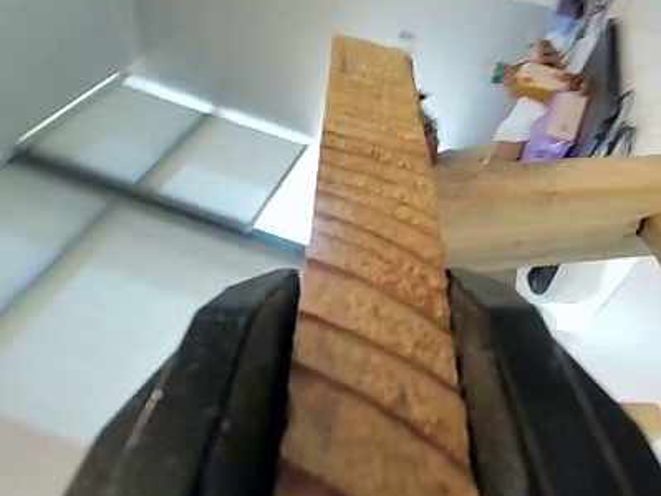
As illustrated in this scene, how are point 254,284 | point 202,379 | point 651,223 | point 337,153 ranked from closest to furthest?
point 202,379, point 254,284, point 337,153, point 651,223

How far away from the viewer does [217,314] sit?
75mm

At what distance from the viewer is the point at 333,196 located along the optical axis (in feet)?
0.36

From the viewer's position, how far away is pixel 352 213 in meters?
0.10

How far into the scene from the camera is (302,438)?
0.07 meters

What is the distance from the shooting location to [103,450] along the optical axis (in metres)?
0.06

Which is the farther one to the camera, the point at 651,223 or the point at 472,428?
the point at 651,223

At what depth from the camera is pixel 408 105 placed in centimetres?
14.2

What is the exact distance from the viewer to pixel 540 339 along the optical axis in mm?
67

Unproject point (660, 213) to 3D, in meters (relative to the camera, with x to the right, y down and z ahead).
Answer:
(0.110, -0.012, 0.157)

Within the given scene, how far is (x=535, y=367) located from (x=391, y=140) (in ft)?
0.26

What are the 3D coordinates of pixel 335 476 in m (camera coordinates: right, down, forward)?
(0.001, 0.030, 0.066)

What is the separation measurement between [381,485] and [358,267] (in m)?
0.04

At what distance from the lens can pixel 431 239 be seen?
0.10m

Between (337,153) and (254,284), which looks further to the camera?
(337,153)

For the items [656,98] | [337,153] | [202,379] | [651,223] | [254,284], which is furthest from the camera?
[656,98]

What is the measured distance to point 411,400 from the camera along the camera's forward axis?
0.236 ft

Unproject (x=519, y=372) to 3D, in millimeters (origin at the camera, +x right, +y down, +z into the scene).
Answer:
(24, 16, 62)

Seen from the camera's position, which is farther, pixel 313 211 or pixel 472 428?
pixel 313 211

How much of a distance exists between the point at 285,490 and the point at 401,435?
0.055 ft

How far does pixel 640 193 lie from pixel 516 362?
12.0 centimetres

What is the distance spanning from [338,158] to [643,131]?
0.61 m
